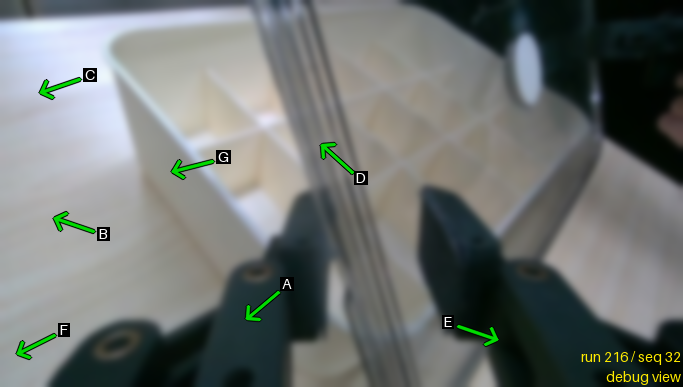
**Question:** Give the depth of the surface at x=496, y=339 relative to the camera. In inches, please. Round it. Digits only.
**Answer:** 3

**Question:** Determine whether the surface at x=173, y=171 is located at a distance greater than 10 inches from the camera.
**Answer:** Nope.

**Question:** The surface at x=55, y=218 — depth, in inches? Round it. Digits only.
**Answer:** 7

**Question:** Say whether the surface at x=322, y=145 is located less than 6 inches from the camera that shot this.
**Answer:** Yep.

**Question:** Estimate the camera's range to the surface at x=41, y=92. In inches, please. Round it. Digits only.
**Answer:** 9

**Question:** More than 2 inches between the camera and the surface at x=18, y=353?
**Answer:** Yep.

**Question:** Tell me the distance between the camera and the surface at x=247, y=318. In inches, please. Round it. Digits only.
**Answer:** 2

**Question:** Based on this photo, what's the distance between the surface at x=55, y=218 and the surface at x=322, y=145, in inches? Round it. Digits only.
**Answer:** 7

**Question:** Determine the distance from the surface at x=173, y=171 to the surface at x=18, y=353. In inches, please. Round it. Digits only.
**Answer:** 4

